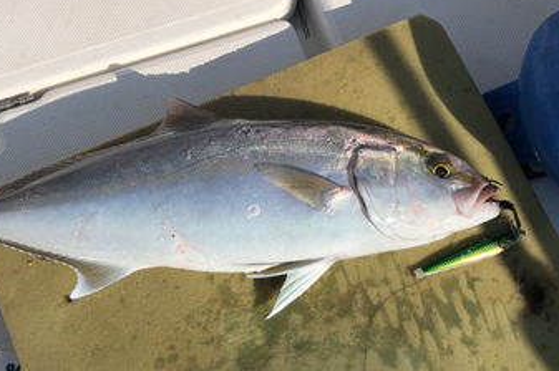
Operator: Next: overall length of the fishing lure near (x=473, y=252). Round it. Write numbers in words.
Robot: Five inches
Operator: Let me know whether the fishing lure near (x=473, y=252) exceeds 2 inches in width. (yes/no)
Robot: No
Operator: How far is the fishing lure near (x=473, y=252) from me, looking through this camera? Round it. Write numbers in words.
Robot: Twenty inches
